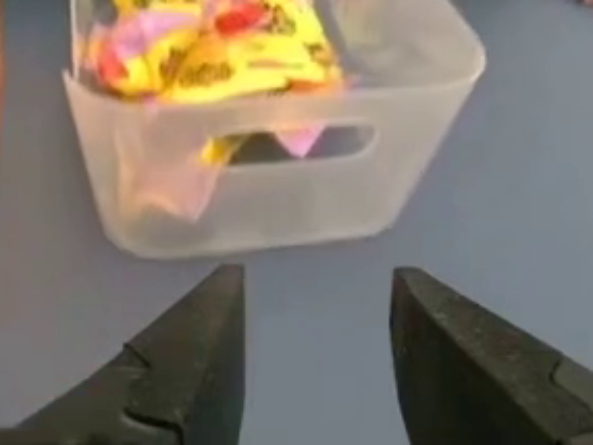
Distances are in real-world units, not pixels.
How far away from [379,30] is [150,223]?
14.3 cm

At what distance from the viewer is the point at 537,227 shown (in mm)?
290

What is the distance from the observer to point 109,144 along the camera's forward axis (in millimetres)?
201

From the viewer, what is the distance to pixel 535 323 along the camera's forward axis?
10.14 inches

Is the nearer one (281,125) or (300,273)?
(281,125)

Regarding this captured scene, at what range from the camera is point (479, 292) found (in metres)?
0.26

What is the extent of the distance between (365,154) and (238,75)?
0.210 feet

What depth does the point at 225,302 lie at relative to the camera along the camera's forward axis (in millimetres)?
89

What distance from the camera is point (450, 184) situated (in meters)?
0.30

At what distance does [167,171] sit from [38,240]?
7.4 centimetres

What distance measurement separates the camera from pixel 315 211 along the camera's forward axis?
0.814 feet

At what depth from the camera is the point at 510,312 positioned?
0.26 metres

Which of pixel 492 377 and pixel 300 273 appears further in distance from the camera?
pixel 300 273

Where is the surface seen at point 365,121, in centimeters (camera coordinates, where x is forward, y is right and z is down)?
(21.6, 2.2, -3.3)

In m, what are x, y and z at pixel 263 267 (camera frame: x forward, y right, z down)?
(0.258, -0.013, 0.017)

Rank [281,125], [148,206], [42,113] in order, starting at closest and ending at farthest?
[281,125]
[148,206]
[42,113]

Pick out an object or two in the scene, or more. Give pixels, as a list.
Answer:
- clear bin (256, 192)

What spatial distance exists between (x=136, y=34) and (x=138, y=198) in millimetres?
80
